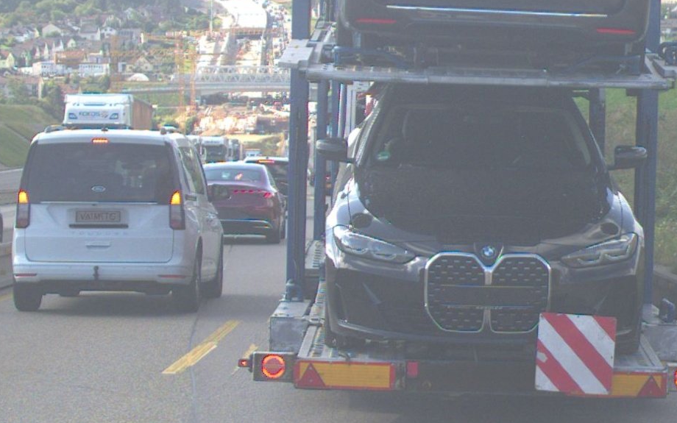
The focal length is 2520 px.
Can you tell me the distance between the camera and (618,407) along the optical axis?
533 inches

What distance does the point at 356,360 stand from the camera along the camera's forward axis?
1402cm

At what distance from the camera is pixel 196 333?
22.6 m

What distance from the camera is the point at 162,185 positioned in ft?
79.1

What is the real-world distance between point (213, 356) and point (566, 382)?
6666mm

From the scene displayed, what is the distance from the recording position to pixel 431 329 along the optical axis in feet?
45.3

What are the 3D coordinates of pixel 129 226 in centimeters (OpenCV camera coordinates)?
(-199, 14, 2422)

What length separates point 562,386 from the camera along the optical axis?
1329 centimetres

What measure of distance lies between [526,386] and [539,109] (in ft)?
7.81

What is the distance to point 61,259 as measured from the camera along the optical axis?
2415 centimetres

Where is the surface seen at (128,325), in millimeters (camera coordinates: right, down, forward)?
(-1945, 1049, 23493)

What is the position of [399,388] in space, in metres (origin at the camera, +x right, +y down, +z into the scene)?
(0.33, 0.96, 13.77)

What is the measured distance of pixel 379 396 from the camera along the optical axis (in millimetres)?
13786

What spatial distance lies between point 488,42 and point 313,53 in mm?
1938

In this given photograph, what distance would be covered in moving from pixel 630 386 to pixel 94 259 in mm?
11394

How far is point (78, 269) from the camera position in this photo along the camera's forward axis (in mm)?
24088
